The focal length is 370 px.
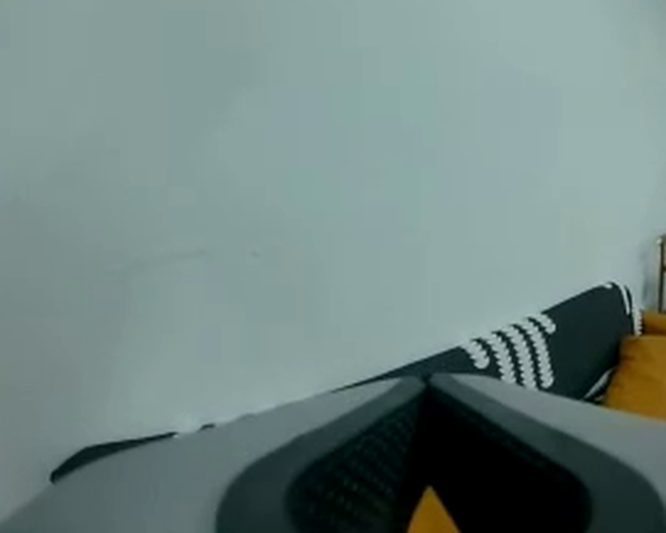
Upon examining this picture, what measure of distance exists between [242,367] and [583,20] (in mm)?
1322

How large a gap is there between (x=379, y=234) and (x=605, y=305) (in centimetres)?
85.0

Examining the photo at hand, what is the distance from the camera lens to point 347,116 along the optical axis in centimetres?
61.6

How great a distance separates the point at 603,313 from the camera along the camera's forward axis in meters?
0.972

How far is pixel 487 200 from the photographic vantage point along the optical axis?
0.779 metres

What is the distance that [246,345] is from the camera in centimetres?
62.9

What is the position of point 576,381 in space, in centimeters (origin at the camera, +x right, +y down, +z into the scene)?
(64.9, 34.7, 88.3)

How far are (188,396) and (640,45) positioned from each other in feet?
6.070

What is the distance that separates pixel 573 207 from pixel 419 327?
2.031 ft

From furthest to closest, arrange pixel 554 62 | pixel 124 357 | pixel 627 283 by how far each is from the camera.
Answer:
pixel 627 283 > pixel 554 62 > pixel 124 357

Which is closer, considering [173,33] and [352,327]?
[173,33]

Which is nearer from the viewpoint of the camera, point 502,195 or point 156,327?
point 156,327

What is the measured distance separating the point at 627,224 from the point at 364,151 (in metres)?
1.132

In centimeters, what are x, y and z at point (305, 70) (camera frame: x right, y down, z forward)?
(-5.5, -32.5, 57.0)

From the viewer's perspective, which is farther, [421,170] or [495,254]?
[495,254]

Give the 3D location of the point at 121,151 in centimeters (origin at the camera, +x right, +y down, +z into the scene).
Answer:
(-30.8, -15.3, 49.7)

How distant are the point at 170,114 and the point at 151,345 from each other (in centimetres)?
34.6

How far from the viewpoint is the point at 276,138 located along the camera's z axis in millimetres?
579

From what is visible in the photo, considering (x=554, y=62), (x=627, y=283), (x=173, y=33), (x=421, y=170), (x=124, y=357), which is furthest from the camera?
(x=627, y=283)

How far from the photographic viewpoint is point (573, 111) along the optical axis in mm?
860

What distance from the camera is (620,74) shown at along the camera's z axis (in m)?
0.948

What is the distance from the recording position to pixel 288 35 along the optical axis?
1.784ft

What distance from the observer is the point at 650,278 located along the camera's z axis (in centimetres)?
126.4
